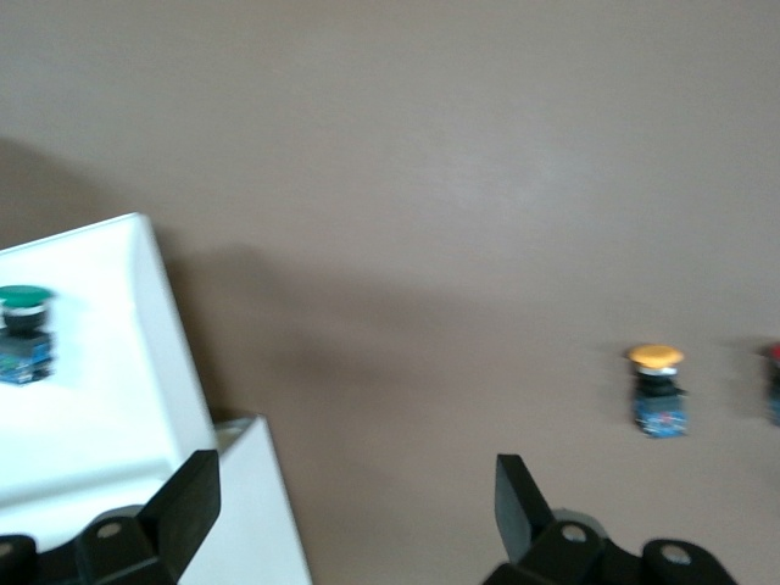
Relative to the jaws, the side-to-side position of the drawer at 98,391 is 25.1 cm to the left.
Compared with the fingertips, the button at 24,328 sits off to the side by 29.8 cm to the left.
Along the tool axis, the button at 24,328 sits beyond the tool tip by 23.5 cm.
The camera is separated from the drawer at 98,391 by 41.9 cm.
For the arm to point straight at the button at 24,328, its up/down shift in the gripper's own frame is 0.4 cm up.
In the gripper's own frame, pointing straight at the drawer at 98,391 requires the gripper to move down.
